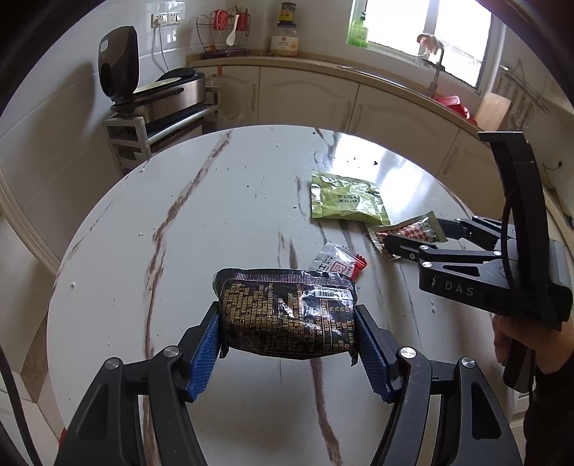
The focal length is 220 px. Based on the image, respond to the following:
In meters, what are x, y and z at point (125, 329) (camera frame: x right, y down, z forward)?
(-0.160, 0.076, 0.180)

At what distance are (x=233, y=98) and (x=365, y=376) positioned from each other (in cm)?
121.2

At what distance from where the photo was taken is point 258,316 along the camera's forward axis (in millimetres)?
102

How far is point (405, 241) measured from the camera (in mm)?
196

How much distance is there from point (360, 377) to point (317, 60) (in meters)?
1.417

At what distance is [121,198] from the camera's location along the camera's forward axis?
0.288 meters

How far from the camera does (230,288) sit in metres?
0.113

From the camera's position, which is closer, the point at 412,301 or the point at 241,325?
the point at 241,325

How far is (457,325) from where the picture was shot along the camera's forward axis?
0.219 metres

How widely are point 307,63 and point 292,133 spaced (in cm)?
60.9

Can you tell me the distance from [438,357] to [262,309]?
0.212 m

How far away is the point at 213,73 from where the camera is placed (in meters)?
0.871

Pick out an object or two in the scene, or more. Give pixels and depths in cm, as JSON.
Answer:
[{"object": "black snack bag", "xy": [287, 315], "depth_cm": 10.2}]

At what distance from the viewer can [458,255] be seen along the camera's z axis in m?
0.153

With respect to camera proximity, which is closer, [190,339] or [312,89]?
[190,339]

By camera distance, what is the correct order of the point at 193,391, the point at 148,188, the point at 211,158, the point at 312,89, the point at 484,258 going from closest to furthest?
the point at 193,391 < the point at 484,258 < the point at 148,188 < the point at 211,158 < the point at 312,89

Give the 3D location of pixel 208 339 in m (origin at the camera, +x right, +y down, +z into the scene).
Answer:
(-0.033, 0.037, 0.089)

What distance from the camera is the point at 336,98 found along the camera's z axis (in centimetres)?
81.2
